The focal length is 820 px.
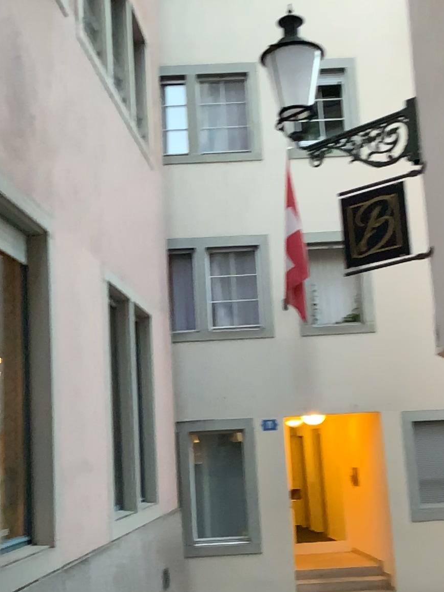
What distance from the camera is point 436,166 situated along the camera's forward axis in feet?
15.7

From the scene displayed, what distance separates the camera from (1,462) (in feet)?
14.8

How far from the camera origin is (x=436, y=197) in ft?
15.7

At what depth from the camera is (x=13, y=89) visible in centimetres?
494

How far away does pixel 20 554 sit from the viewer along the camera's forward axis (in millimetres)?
4534

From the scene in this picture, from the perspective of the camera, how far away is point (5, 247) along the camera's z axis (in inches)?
187

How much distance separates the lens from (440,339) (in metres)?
4.90
